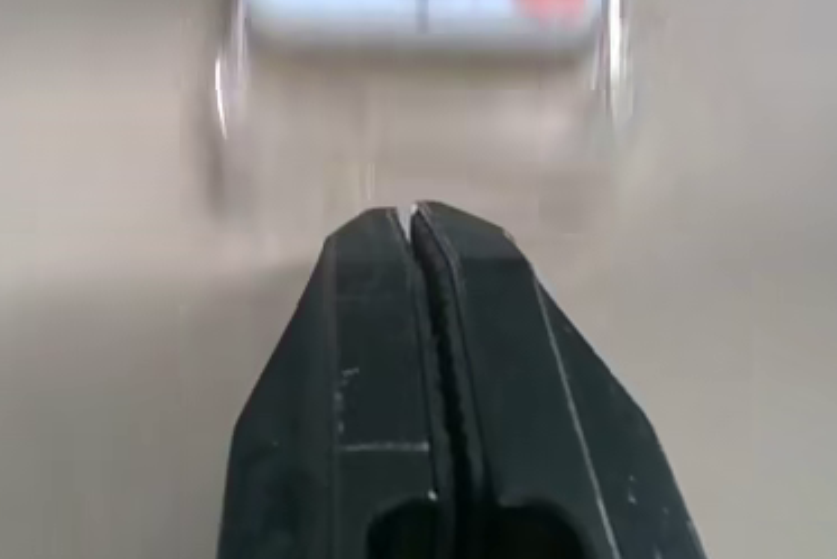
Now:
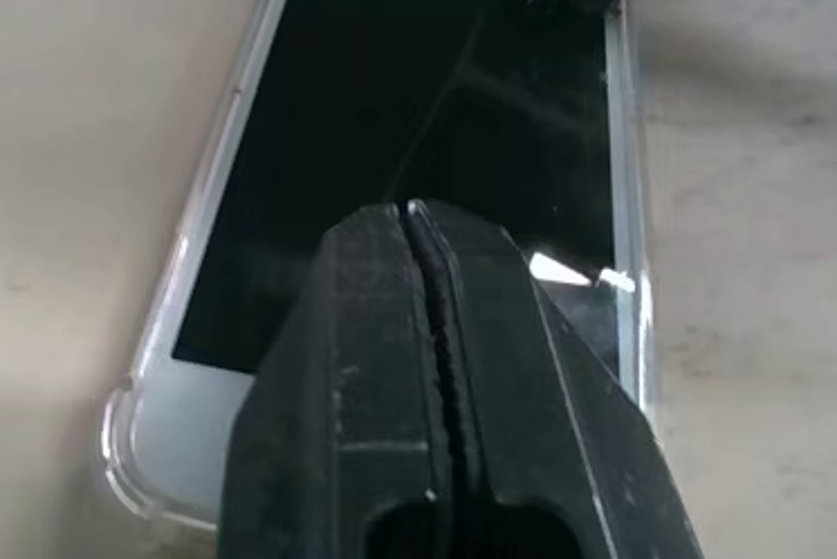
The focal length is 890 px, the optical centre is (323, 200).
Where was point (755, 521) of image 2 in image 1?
[694, 123]
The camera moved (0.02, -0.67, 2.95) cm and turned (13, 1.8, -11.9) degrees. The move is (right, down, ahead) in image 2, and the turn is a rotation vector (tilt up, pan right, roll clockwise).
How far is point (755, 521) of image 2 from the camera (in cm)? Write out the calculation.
Match in image 1: (694, 123)
Lens distortion: small
With the camera's turn undone = (694, 123) rotated by (-13, -1.8, 11.9) degrees = (654, 400)
Disparity in y = 400 - 521 = -121 px
Pixels from centre = 400 - 200 = 200 px
Depth = (focal length · move down - pixels from centre · move ahead) / disparity = (890 · (-0.67) - 200 · 2.95) / (-121) = (-596.3 - 590) / (-121) = -1186.3 / (-121) = 9.8 cm
